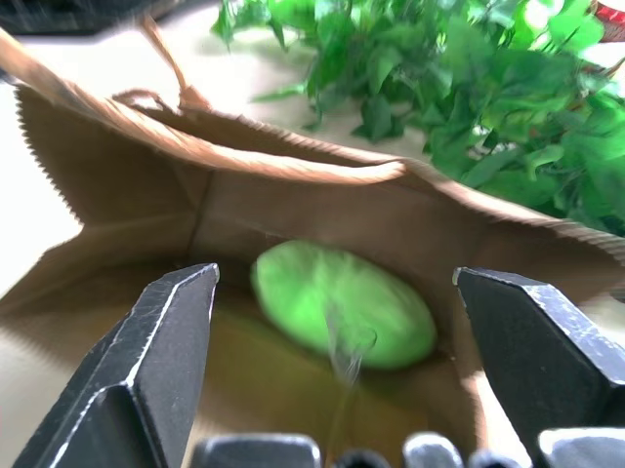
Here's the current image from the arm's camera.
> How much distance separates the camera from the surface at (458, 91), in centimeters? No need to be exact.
32 centimeters
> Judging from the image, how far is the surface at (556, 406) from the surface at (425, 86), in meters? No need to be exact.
0.32 meters
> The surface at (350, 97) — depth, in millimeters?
388 millimeters
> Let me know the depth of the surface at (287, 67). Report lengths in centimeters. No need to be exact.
47 centimeters
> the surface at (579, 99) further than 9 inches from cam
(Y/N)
Y
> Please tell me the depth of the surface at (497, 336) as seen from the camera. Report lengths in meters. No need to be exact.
0.08 meters
